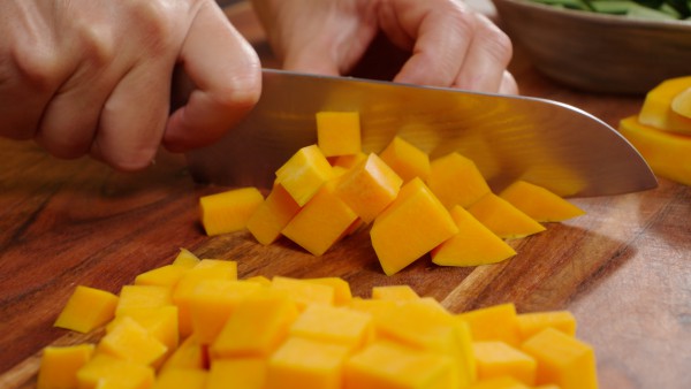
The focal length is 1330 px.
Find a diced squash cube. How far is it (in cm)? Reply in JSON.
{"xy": [410, 227], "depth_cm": 45.5}
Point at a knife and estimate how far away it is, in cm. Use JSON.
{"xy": [428, 128], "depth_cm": 49.5}
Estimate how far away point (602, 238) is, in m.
0.472
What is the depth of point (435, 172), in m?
0.490
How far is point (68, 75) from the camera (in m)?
0.465
